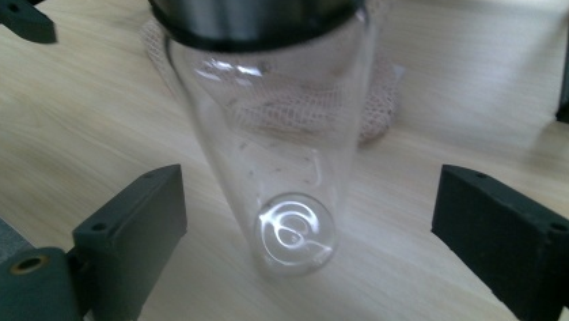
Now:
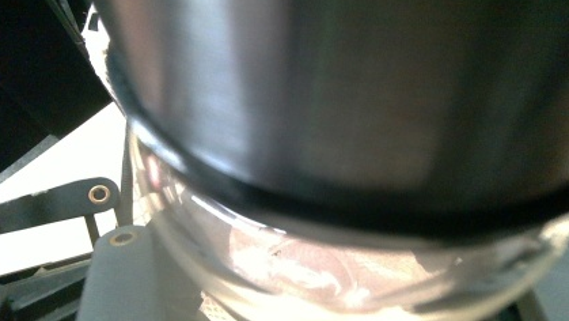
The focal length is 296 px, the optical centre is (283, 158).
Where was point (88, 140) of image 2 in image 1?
out of view
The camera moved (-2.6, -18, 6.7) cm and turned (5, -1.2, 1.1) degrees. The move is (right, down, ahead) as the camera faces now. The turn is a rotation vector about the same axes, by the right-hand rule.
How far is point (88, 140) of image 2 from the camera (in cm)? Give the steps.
Match in image 1: out of view, so can't triangulate
Depth: about 39.6 cm
